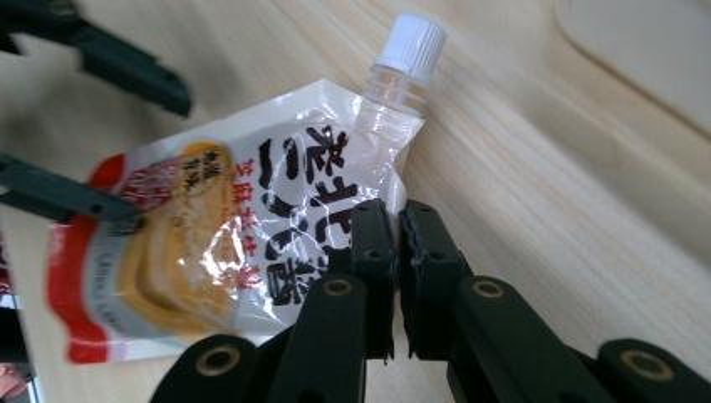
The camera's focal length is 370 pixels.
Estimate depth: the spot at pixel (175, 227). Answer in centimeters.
13.4 centimeters
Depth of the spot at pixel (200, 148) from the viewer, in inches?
5.8 inches
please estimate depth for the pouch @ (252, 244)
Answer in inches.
4.9 inches
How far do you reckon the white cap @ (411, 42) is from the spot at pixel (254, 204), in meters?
0.075 meters
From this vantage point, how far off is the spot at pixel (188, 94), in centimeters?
14.6 centimeters
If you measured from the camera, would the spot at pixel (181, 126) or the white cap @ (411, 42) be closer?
the white cap @ (411, 42)
